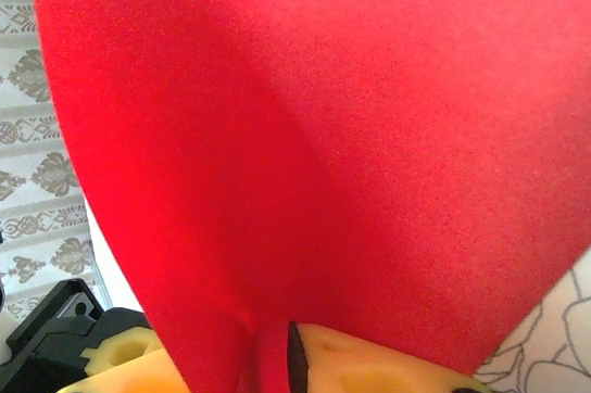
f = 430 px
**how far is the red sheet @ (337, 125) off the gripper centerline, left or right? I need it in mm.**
Something like 11 mm to the right.

